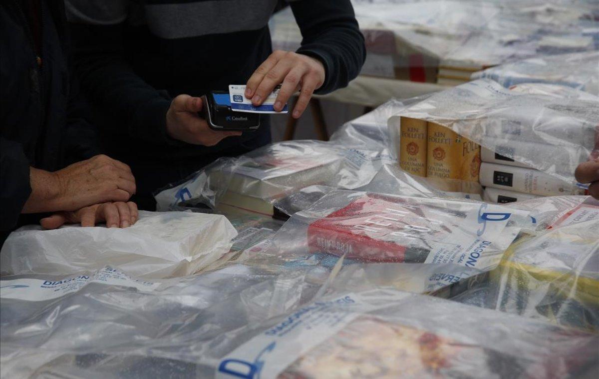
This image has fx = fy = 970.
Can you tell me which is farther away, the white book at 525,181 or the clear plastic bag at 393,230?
The white book.
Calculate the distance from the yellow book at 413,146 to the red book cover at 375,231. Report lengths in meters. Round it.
0.4 meters.
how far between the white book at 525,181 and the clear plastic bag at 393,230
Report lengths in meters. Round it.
0.4 meters.
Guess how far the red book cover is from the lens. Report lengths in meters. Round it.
1.4 meters.
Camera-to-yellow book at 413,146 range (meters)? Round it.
1.8 meters.
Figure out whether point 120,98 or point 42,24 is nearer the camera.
Point 42,24.
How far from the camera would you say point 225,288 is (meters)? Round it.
1.2 meters.
